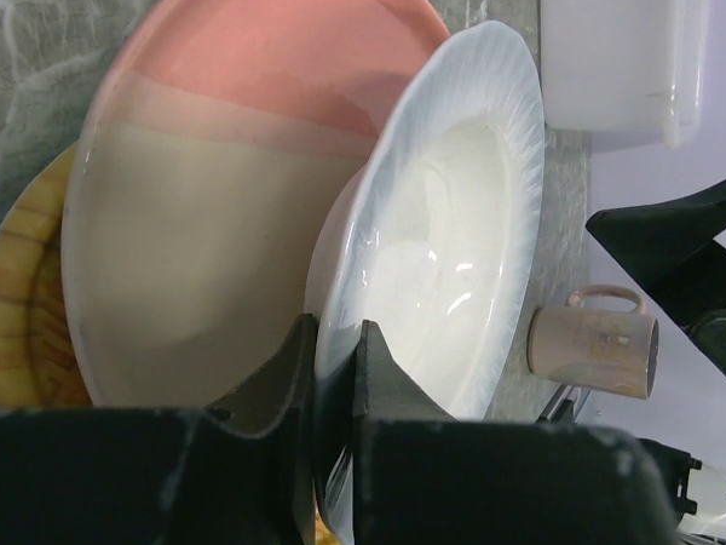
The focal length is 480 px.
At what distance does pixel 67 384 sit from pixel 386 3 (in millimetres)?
167

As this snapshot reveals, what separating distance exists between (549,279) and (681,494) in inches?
10.03

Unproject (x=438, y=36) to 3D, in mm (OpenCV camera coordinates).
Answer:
(33, -102, 203)

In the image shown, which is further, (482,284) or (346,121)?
(482,284)

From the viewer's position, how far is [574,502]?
0.030m

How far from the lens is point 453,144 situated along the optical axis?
0.175 meters

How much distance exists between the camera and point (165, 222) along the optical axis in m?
0.123

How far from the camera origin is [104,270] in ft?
0.367

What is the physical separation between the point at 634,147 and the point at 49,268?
0.778m

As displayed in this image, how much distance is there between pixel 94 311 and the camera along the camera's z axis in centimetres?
11.1

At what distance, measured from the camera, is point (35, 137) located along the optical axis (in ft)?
0.479

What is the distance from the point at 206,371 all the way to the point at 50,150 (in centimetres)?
8.7

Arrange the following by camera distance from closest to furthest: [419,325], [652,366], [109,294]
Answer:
[109,294]
[419,325]
[652,366]

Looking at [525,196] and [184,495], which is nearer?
[184,495]

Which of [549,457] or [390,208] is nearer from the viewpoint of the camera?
[549,457]

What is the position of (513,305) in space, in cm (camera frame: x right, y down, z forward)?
(7.7, 1.7, 24.3)

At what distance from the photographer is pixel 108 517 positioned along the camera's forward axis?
0.029 meters

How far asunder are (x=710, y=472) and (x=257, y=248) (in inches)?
21.85

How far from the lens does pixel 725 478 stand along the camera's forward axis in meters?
0.475

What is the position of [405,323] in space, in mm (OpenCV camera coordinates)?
(18, 22, 204)

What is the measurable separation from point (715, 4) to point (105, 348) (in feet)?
2.617

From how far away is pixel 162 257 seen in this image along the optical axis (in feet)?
0.408

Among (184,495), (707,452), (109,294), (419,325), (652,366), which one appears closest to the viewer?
(184,495)
